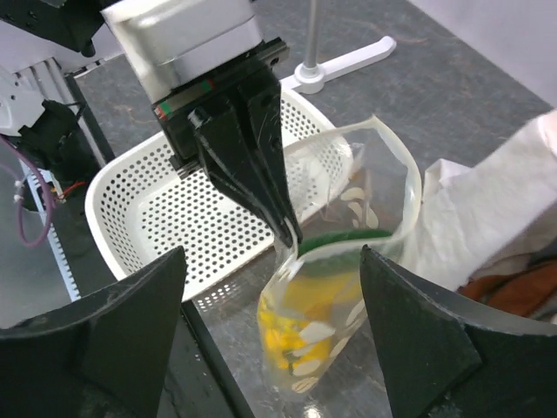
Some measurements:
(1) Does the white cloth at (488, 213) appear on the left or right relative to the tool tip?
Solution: right
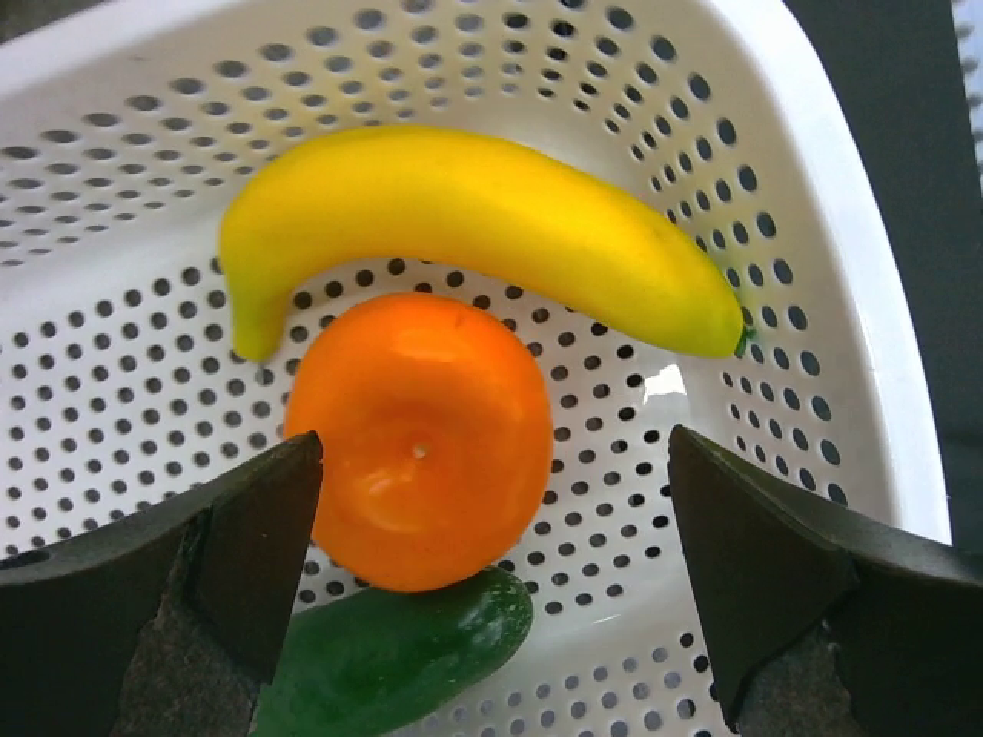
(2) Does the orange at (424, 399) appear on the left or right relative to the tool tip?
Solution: left
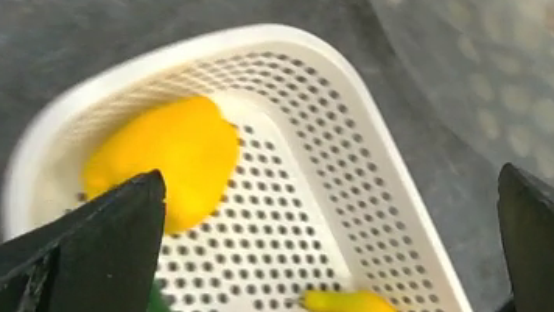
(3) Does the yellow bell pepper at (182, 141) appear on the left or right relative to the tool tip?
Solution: left
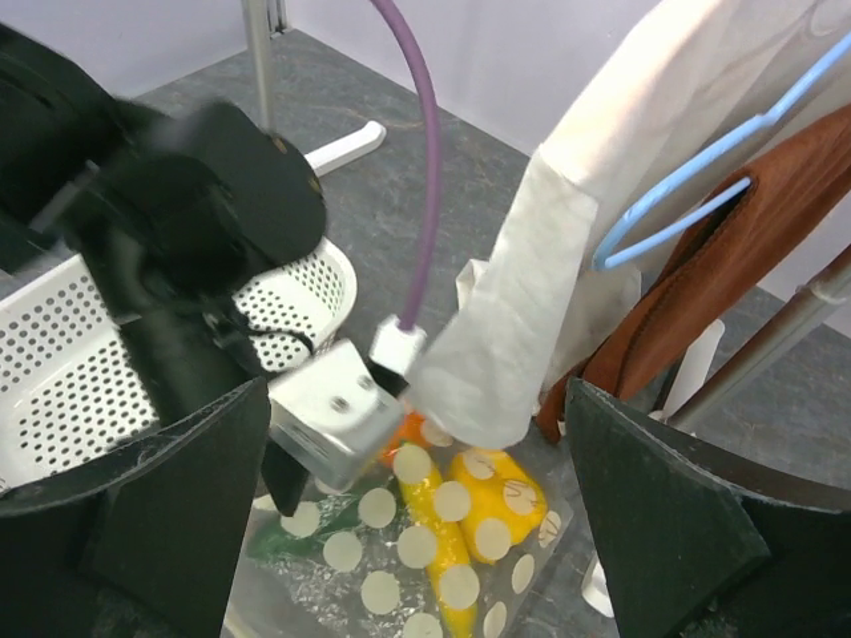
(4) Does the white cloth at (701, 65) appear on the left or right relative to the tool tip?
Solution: right
